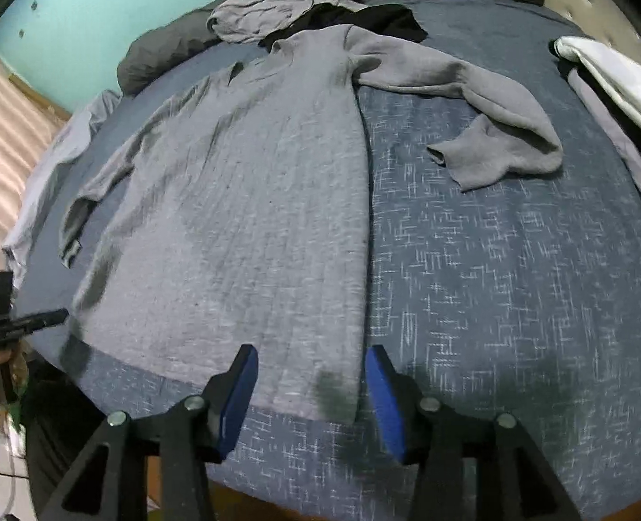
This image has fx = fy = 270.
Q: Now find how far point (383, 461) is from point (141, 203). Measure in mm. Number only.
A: 464
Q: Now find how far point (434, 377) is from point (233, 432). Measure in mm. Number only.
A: 116
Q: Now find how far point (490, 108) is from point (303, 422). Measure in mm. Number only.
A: 323
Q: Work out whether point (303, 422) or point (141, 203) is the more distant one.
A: point (141, 203)
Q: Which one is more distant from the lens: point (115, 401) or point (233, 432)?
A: point (115, 401)
